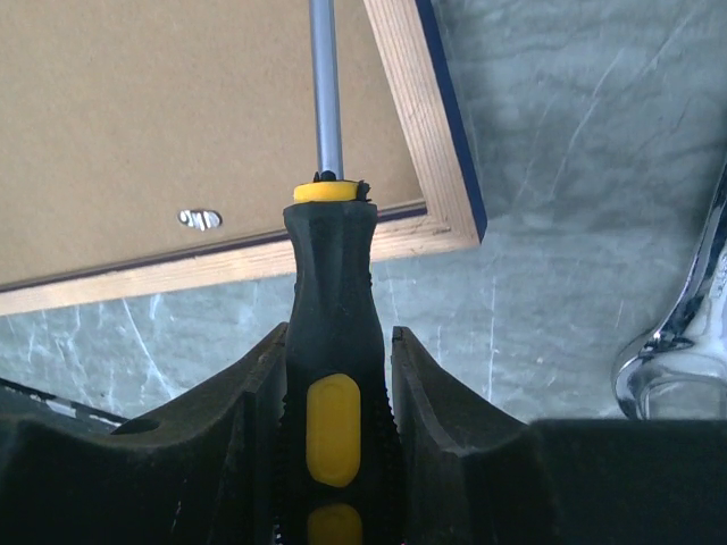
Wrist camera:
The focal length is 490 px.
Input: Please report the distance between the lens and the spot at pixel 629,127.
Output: 15.0 cm.
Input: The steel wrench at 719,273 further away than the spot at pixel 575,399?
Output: No.
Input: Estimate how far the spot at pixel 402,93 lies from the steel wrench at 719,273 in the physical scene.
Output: 11.8 cm.
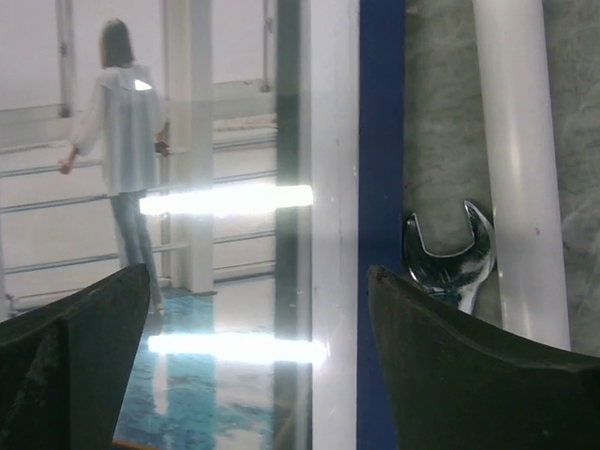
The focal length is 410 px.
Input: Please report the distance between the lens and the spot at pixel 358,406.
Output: 21.3 cm.
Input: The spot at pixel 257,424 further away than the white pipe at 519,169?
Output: Yes.
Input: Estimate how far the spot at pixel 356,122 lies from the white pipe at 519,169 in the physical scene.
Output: 7.5 cm.
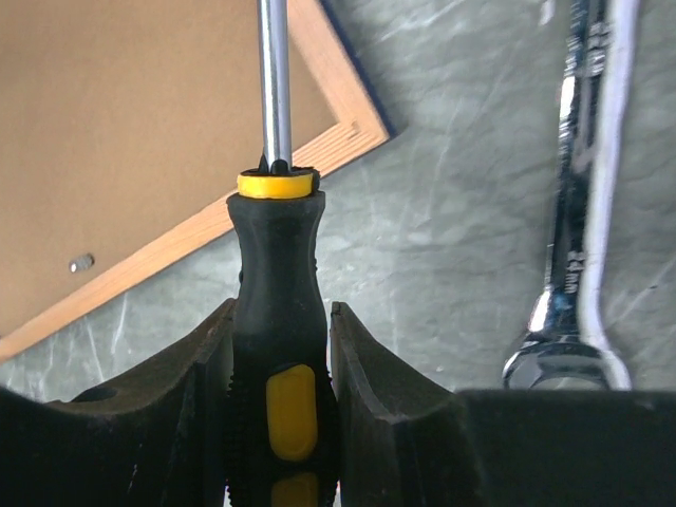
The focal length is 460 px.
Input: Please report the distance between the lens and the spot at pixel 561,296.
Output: 18.8 cm.
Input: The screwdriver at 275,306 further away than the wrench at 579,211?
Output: No.
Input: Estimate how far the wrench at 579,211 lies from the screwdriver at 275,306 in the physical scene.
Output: 13.0 cm.
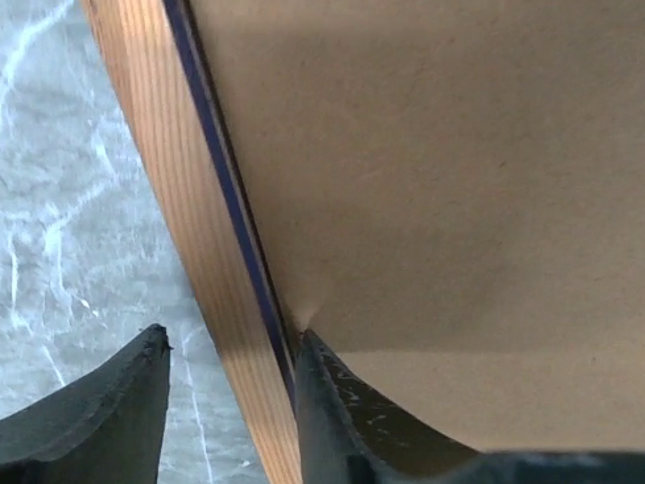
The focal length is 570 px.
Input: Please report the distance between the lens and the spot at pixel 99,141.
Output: 13.3 cm.
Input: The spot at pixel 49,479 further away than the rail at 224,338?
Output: No.
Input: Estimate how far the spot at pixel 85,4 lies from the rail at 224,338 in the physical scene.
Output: 9.1 cm.
